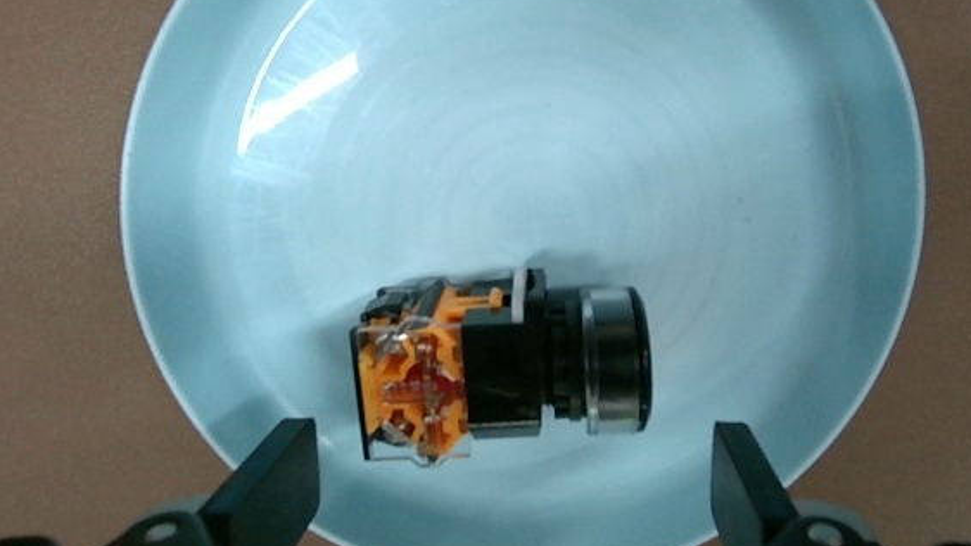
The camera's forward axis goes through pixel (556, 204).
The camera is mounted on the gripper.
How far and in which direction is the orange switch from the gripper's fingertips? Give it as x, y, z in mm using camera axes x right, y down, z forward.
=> (-2, -26, -17)
